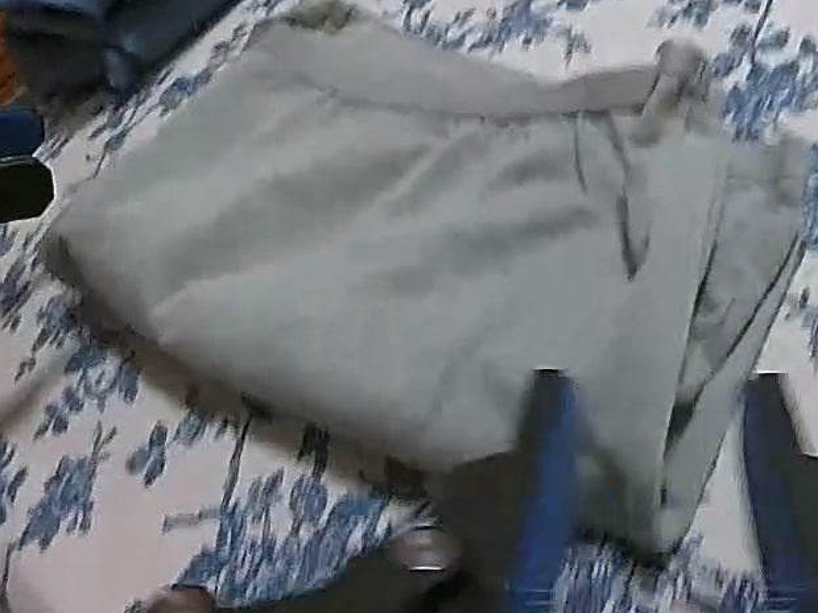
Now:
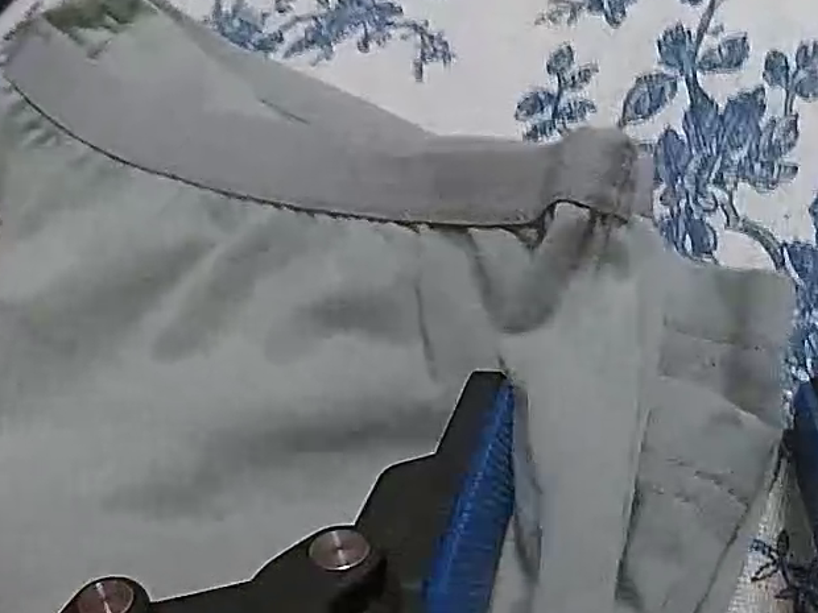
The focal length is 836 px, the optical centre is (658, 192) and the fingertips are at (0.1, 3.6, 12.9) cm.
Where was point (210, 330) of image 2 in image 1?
[429, 192]
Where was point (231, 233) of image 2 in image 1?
[446, 139]
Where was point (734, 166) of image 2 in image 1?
[778, 102]
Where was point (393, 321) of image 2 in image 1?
[560, 169]
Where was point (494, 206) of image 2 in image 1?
[623, 98]
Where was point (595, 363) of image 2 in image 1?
[685, 174]
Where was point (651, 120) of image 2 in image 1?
[725, 78]
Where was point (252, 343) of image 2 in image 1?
[462, 195]
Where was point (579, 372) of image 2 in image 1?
[676, 176]
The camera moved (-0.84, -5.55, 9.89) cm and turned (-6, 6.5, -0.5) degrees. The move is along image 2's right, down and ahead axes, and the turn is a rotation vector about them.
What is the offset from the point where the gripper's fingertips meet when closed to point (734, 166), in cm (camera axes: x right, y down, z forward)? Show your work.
In image 1: (778, 102)
Lens distortion: small
With the camera's turn undone = (778, 102) rotated by (6, -6.5, 0.5) degrees = (685, 14)
Shift in y = 14 - 166 = -152 px
Pixels from centre = 14 - 192 = -178 px
Depth = (focal length * move down - pixels from centre * move ahead) / shift = (836 * (-5.55) - (-178) * 9.89) / (-152) = (-4639.8 - (-1760.42)) / (-152) = -2879.38 / (-152) = 18.9 cm
Right of the camera = (x - centre x) * depth / focal length = (734 - 658) * 18.9 / 836 = 1.7 cm
Down from the camera = (y - centre y) * depth / focal length = (166 - 192) * 18.9 / 836 = -0.6 cm
Offset = (right, down, depth) - fingertips = (1.7, -0.6, 18.9) - (0.1, 3.6, 12.9) = (1.6, -4.2, 6.0) cm
Between the fingers? no
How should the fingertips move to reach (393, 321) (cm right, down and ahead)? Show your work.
In image 1: (560, 169)
Lens distortion: small
With the camera's turn undone = (560, 169) rotated by (6, -6.5, 0.5) degrees = (461, 78)
Shift in y = 78 - 321 = -243 px
Pixels from centre = 78 - 192 = -114 px
Depth = (focal length * move down - pixels from centre * move ahead) / shift = (836 * (-5.55) - (-114) * 9.89) / (-243) = (-4639.8 - (-1127.46)) / (-243) = -3512.34 / (-243) = 14.5 cm
Right of the camera: about -4.8 cm
Down from the camera: about 2.3 cm
Offset = (right, down, depth) - fingertips = (-4.8, 2.3, 14.5) - (0.1, 3.6, 12.9) = (-4.9, -1.3, 1.6) cm
Between the fingers? no
